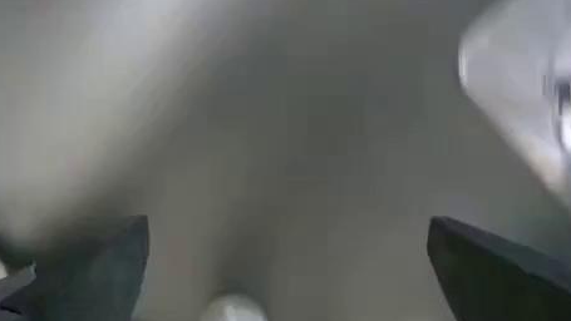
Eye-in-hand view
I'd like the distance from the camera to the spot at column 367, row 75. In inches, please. Approximately 12.2 inches
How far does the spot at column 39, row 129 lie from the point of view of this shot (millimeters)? Approximately 287 millimeters
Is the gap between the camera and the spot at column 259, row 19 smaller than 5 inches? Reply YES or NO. NO
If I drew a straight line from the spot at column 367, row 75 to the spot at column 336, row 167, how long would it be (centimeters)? Approximately 7.3 centimeters
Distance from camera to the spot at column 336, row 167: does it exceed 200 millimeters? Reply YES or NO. YES
